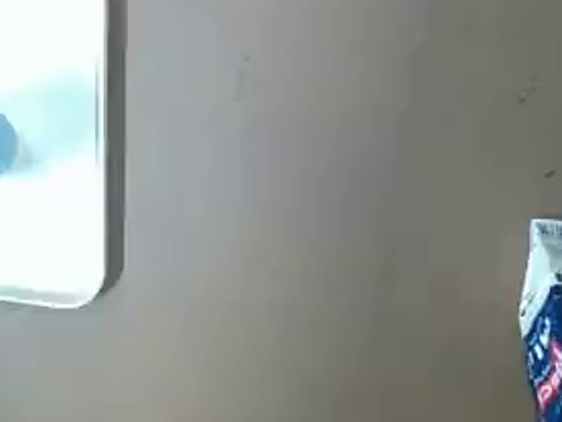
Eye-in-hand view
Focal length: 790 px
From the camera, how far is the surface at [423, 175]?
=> That's 543 mm.
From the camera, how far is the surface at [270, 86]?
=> That's 550 mm.
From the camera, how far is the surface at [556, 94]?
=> That's 506 mm.
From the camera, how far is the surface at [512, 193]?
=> That's 532 mm.
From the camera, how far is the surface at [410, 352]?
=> That's 585 mm.
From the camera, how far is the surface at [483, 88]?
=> That's 516 mm.
